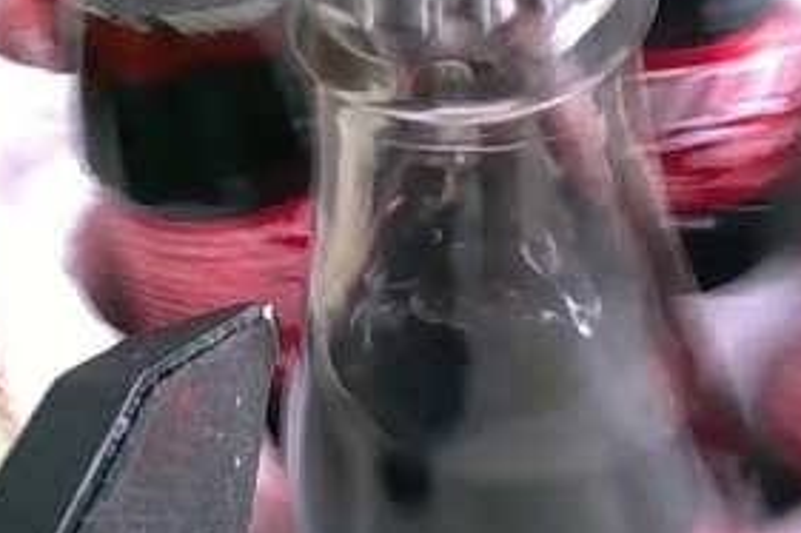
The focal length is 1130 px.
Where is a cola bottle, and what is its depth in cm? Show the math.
Position in the image: (520, 500)
Endpoints: (311, 305), (669, 275)
Span in pixels = √((669 − 311)² + (305 − 275)²) = 359 px
True span ≈ 3.6 cm
Distance from the camera = focal length × true span / span in pixels = 1130 × 3.6 / 359 = 11.3 cm
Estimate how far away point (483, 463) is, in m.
0.108
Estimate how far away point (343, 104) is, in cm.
9.3
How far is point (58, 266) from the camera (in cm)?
18.9
